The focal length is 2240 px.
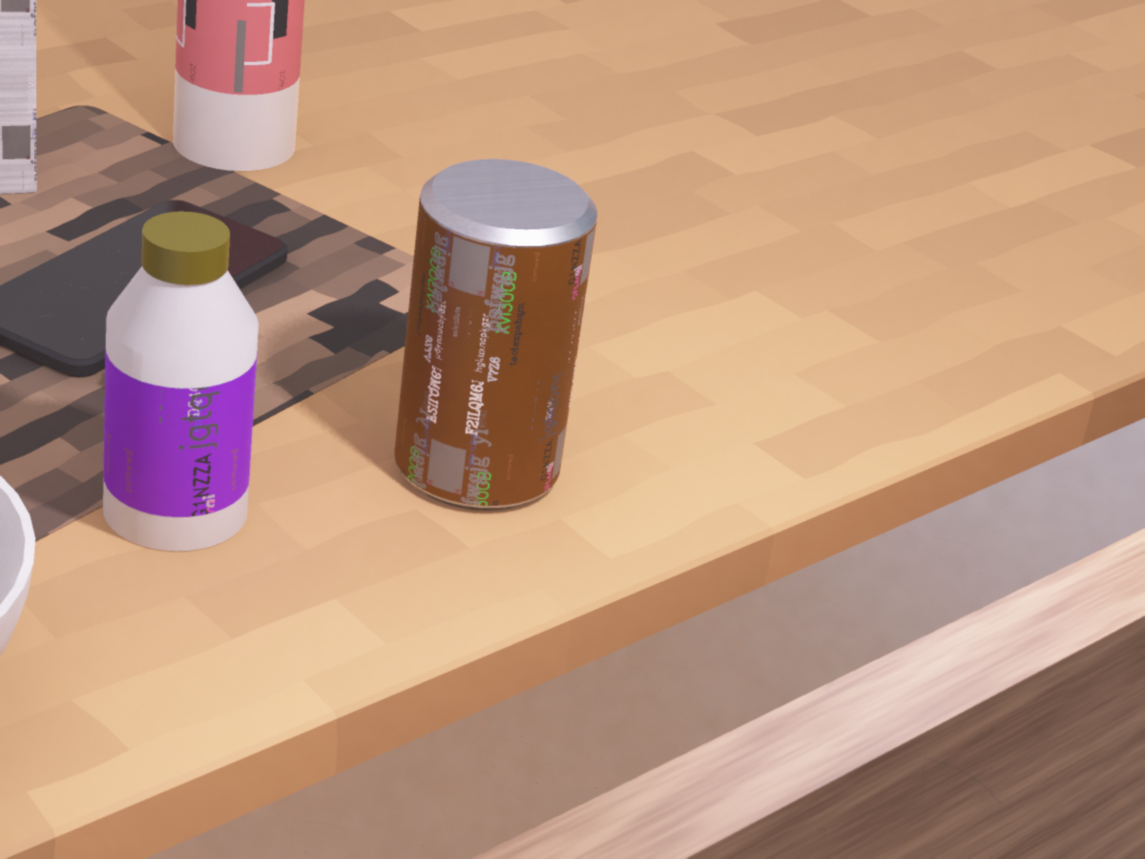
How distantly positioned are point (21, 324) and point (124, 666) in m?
0.219

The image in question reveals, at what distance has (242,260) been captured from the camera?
3.257ft

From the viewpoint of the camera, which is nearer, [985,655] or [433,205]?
[985,655]

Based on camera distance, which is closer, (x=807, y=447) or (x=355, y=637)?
(x=355, y=637)

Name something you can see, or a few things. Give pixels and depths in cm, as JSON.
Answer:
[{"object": "bottle", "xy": [179, 391], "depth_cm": 78.1}]

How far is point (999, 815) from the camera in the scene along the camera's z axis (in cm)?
45.7

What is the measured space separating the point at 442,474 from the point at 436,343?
55 millimetres

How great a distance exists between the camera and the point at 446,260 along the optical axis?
811 mm

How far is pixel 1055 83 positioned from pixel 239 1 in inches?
20.49

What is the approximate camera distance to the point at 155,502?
806 mm

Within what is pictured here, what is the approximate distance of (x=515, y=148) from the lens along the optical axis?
45.20 inches

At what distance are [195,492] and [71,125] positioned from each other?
363 millimetres

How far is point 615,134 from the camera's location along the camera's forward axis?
1179mm

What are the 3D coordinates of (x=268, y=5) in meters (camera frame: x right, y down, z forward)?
(-0.142, -0.198, 1.044)

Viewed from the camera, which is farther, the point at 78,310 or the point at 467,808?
the point at 467,808

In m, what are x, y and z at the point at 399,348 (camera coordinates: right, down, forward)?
(-0.074, -0.035, 0.961)

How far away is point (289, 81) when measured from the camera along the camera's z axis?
3.533ft

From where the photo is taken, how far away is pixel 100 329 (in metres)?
0.927
